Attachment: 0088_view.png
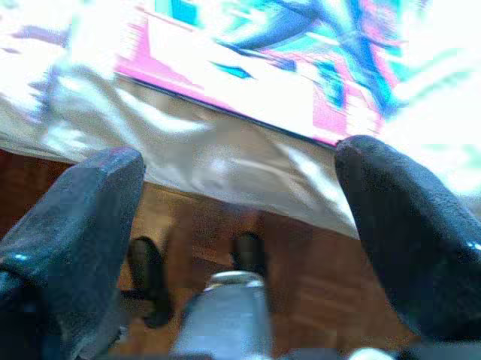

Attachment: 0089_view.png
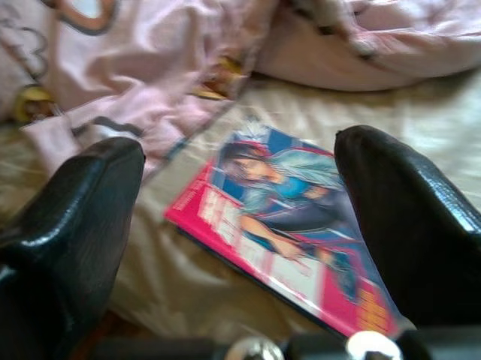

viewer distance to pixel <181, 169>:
0.323m
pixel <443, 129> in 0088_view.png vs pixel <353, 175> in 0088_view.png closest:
pixel <353, 175> in 0088_view.png
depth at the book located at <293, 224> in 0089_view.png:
0.269m
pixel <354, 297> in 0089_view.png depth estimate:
0.231m
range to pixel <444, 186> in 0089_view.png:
0.061m
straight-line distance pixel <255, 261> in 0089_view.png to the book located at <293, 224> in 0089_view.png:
0.048m
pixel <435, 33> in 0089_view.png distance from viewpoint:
0.375m
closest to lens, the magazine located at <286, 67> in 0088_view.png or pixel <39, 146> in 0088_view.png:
the magazine located at <286, 67> in 0088_view.png
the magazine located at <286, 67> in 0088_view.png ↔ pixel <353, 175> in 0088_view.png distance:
0.166m
